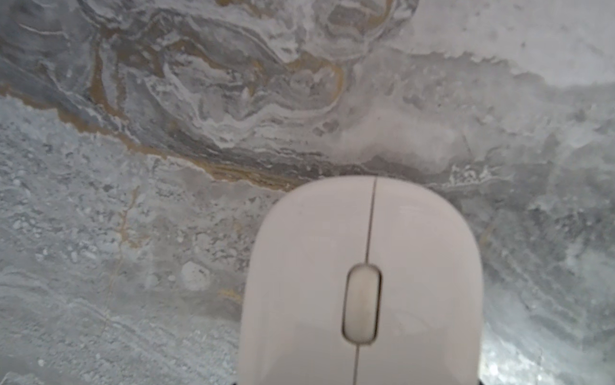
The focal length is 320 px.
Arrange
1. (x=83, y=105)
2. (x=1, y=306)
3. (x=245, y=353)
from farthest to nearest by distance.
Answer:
1. (x=1, y=306)
2. (x=83, y=105)
3. (x=245, y=353)

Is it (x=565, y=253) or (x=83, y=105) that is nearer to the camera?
(x=565, y=253)

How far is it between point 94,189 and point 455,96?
0.389 feet

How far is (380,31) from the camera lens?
0.090 metres

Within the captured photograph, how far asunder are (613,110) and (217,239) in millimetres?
124

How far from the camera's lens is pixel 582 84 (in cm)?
8.0

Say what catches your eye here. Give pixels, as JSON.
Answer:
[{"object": "white mouse", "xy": [360, 313]}]

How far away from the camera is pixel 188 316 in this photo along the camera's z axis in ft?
0.394

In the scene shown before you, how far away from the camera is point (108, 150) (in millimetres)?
114

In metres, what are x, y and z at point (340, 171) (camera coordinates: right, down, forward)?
(0.011, -0.006, 0.099)

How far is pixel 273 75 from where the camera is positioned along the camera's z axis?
9.8 cm

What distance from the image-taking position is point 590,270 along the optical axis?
8.7cm

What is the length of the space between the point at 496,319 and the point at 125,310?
13.0cm

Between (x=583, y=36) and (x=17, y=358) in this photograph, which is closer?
(x=583, y=36)

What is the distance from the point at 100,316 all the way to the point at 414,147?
0.125 metres

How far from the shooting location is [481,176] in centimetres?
9.0

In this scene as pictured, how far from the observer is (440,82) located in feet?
0.289

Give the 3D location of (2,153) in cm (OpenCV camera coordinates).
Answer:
(-9.9, -1.1, 12.2)
